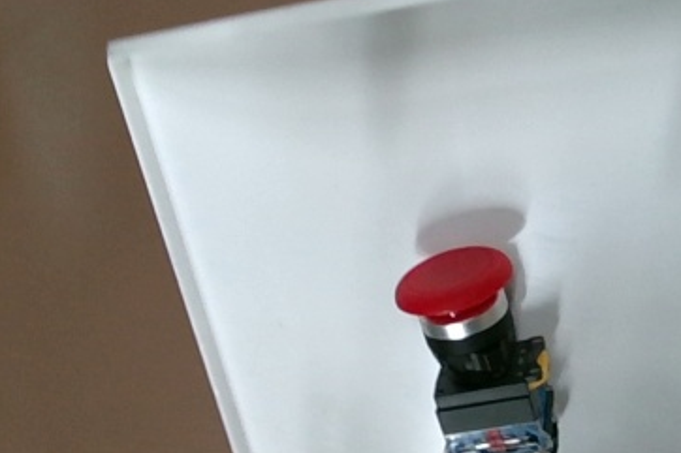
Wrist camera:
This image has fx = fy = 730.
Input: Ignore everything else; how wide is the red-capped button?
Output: 3.8 cm
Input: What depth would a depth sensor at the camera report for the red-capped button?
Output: 22.5 cm
